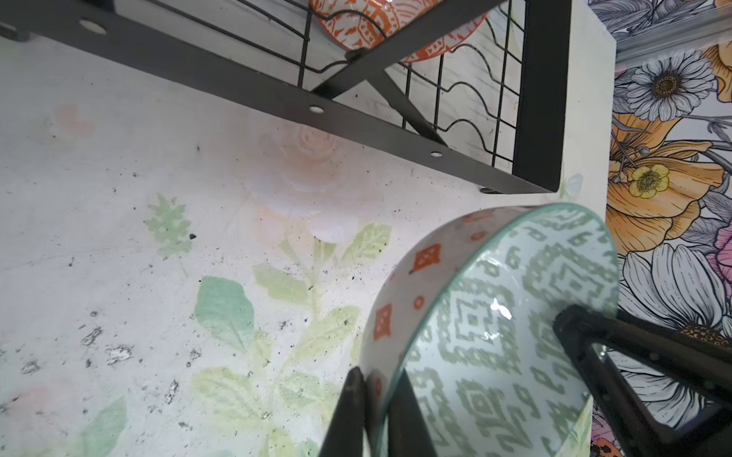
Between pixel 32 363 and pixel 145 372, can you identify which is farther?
pixel 145 372

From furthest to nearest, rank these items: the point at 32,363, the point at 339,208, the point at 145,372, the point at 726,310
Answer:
the point at 726,310 → the point at 339,208 → the point at 145,372 → the point at 32,363

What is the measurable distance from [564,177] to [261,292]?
17.89 inches

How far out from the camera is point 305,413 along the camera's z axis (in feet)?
0.810

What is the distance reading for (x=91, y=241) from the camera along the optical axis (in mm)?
172

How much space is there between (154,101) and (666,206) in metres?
0.751

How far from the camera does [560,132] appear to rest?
0.299m

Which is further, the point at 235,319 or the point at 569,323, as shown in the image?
the point at 235,319

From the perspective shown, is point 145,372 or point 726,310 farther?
point 726,310

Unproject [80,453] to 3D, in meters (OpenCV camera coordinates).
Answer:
(-0.148, 0.109, 0.178)

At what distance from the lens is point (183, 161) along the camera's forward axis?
0.192 metres

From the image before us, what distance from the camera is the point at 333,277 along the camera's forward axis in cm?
25.3

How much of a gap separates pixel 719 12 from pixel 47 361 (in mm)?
890

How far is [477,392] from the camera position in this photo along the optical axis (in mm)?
145

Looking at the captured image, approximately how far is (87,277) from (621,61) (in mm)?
855

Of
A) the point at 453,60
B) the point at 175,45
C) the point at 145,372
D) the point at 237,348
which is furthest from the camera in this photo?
the point at 453,60

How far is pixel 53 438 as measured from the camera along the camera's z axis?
171 millimetres

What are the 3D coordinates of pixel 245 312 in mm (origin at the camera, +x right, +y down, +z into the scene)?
(-80, 52, 218)

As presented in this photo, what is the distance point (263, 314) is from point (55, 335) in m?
0.103

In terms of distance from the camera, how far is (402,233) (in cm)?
29.0

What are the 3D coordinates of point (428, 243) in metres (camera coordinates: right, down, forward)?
(0.020, 0.004, 0.101)

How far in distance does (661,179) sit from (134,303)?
0.770 metres

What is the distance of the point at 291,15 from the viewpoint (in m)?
0.208
